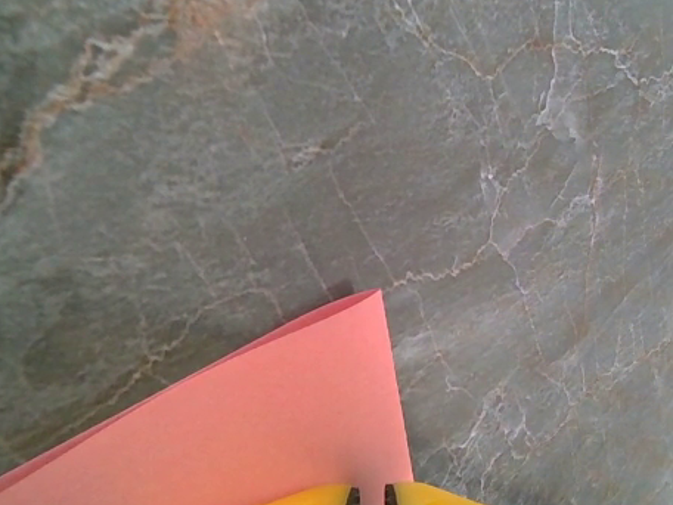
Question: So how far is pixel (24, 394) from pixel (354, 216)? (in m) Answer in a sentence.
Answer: My estimate is 0.045 meters.

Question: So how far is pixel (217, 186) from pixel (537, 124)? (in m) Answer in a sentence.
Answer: My estimate is 0.061 meters.

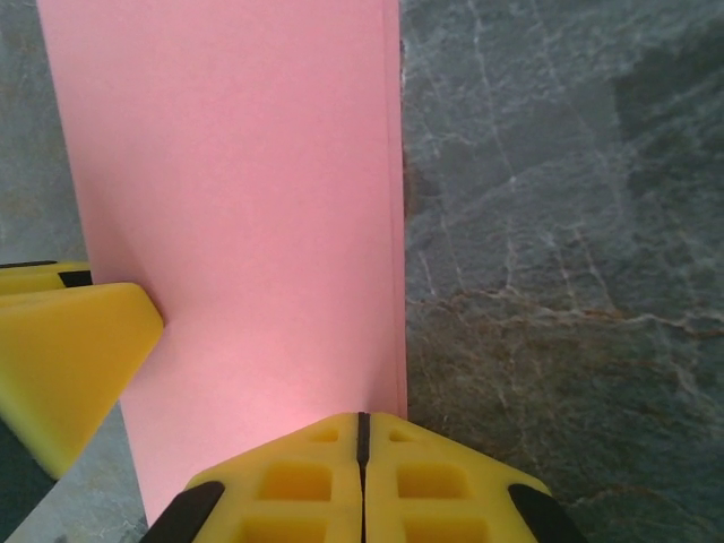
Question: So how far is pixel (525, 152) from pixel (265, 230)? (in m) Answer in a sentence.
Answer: My estimate is 0.054 meters.

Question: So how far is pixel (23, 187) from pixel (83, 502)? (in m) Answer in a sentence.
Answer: My estimate is 0.175 meters.

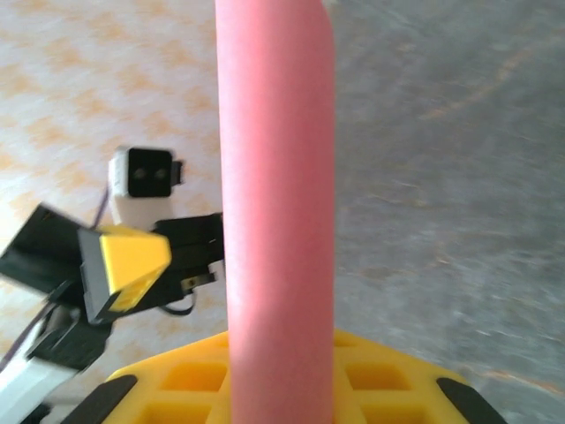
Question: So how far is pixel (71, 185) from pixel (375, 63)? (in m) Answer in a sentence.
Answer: My estimate is 0.587 meters.

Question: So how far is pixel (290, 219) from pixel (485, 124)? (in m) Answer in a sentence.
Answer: My estimate is 0.336 meters.

